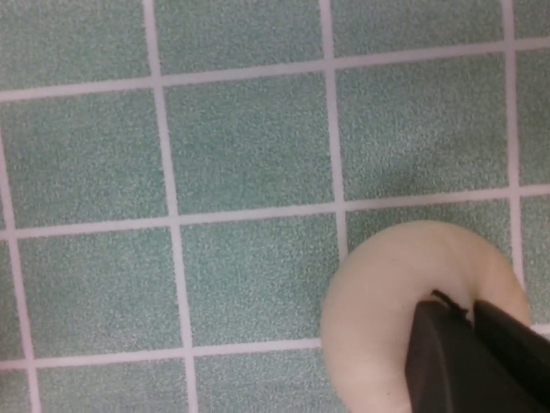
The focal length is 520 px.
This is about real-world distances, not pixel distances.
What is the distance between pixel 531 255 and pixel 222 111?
0.10 meters

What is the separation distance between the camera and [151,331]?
6.06 inches

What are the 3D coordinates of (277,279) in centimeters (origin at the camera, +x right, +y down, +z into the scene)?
(0.1, 2.1, 15.2)

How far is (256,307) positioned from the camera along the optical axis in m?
0.15

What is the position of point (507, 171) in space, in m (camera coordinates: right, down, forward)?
(0.065, -0.010, 0.149)

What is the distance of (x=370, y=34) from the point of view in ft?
0.48

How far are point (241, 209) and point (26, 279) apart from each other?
68 mm

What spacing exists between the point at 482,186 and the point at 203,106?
0.08 m

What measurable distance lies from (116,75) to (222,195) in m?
0.05

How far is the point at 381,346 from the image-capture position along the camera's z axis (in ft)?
0.39

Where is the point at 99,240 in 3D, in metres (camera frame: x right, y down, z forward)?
(-0.052, 0.010, 0.151)

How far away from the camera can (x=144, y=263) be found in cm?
15.2

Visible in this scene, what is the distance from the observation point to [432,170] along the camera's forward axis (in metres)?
0.15

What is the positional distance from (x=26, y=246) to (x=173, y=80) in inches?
2.59

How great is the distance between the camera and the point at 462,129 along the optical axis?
14.8 cm

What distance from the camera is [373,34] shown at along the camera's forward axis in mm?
145

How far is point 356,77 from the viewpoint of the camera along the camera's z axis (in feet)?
0.48

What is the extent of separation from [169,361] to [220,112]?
7.6 cm
